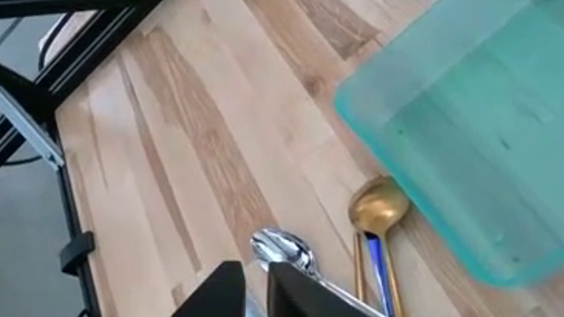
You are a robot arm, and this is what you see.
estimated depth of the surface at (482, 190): 38.9 cm.
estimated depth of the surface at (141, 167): 58.5 cm.
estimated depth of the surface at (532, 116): 39.2 cm.
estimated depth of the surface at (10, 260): 201.8 cm.
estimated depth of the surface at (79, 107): 69.8 cm.
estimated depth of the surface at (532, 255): 35.6 cm.
